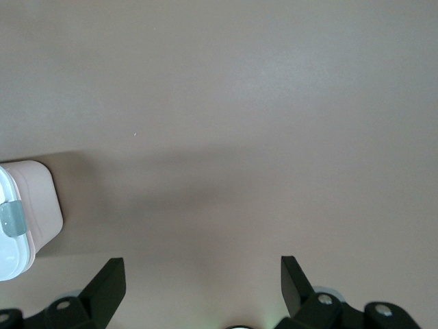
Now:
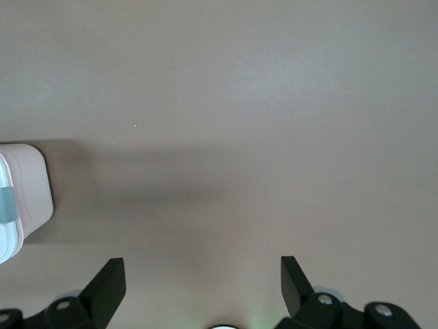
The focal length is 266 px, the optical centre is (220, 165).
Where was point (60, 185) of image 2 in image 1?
[68, 197]
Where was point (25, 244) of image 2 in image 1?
[38, 257]
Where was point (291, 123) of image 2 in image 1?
[289, 119]
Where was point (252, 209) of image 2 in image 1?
[257, 208]
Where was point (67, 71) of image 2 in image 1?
[66, 86]
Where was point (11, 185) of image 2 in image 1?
[19, 199]
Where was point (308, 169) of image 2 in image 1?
[310, 164]
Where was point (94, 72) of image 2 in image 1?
[91, 85]
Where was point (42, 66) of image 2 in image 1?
[42, 83]
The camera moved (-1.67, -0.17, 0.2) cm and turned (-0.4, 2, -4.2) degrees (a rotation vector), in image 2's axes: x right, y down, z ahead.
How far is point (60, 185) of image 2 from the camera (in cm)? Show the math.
Match in image 1: (68, 197)
Lens distortion: small
With the camera's turn undone = (68, 197) rotated by (0.4, -2, 4.2) degrees = (54, 184)
Disparity in x = 54 - 60 = -6 px, too small to triangulate
Estimated depth: about 63.1 cm
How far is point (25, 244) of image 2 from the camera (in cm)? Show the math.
Match in image 1: (38, 257)
Lens distortion: small
With the camera's turn undone = (38, 257) rotated by (0.4, -2, 4.2) degrees = (18, 243)
Disparity in x = 18 - 25 = -7 px, too small to triangulate
Estimated depth: about 67.2 cm
